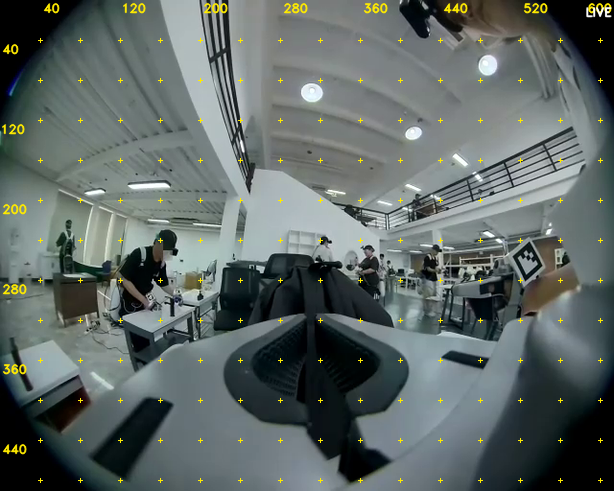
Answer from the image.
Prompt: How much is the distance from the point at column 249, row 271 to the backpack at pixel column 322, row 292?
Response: 179 cm

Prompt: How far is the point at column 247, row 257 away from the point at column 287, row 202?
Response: 168 cm

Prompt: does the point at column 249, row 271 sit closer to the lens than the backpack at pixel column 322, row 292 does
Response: no

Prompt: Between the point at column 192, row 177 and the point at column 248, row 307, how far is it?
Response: 258 cm

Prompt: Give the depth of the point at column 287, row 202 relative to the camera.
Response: 363 cm

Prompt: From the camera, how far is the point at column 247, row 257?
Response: 320 cm

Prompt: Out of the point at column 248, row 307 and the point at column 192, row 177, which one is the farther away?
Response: the point at column 192, row 177

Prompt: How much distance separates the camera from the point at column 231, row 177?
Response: 208 cm

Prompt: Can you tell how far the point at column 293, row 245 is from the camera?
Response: 338 cm

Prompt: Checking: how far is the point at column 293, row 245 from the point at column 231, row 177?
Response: 194 cm

